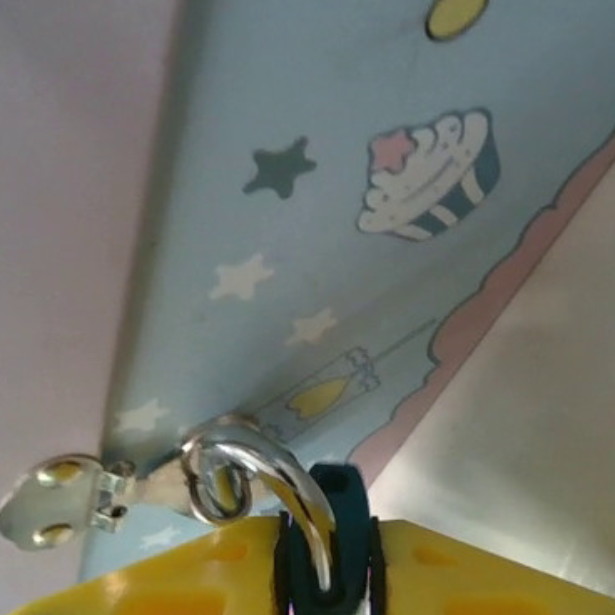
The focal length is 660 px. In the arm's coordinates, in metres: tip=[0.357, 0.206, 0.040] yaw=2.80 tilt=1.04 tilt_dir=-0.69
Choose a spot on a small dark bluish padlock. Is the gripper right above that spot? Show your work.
Small dark bluish padlock: pixel (331, 592)
Where the gripper would land: (485, 503)
Offset right in the image ~ 0.012 m, ignoring height (the point only appears left of the landing spot because of the viewpoint)
Offset up in the image ~ 0.002 m
Image right, in the arm's axes = (cos(yaw), sin(yaw)) = (cos(2.80), sin(2.80)) = (-0.942, 0.335)
Image up, in the arm's axes = (-sin(yaw), cos(yaw)) = (-0.335, -0.942)
Move = offset right * image right + offset up * image up = 0.012 * (-0.942, 0.335) + 0.002 * (-0.335, -0.942) = (-0.012, 0.002) m
Target = tip + move = (0.357, 0.206) + (-0.012, 0.002) = (0.345, 0.208) m
Length of the move = sqrt((-0.012)**2 + 0.002**2) = 0.012 m
Lined up (within 0.02 m)? 0.012 < 0.02, so yes
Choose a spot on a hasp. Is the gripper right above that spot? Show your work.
Hasp: pixel (62, 500)
Where the gripper would land: (485, 503)
Offset right in the image ~ -0.007 m
Offset up in the image ~ 0.013 m
Image right, in the arm's axes = (cos(yaw), sin(yaw)) = (cos(2.80), sin(2.80)) = (-0.942, 0.335)
Image up, in the arm's axes = (-sin(yaw), cos(yaw)) = (-0.335, -0.942)
Move = offset right * image right + offset up * image up = -0.007 * (-0.942, 0.335) + 0.013 * (-0.335, -0.942) = (0.002, -0.015) m
Target = tip + move = (0.357, 0.206) + (0.002, -0.015) = (0.359, 0.191) m
Length of the move = sqrt(0.002**2 + (-0.015)**2) = 0.015 m
Lined up (within 0.02 m)? 0.015 < 0.02, so yes
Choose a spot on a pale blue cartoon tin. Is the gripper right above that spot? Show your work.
Pale blue cartoon tin: pixel (346, 132)
Where the gripper would land: (485, 503)
Offset right in the image ~ 0.022 m, ignoring height (the point only appears left of the landing spot because of the viewpoint)
Offset up in the image ~ 0.055 m
Image right, in the arm's axes = (cos(yaw), sin(yaw)) = (cos(2.80), sin(2.80)) = (-0.942, 0.335)
Image up, in the arm's axes = (-sin(yaw), cos(yaw)) = (-0.335, -0.942)
Move = offset right * image right + offset up * image up = 0.022 * (-0.942, 0.335) + 0.055 * (-0.335, -0.942) = (-0.039, -0.044) m
Target = tip + move = (0.357, 0.206) + (-0.039, -0.044) = (0.318, 0.162) m
Length of the move = sqrt((-0.039)**2 + (-0.044)**2) = 0.059 m
Lined up (within 0.02 m)? 0.059 >= 0.02, so no
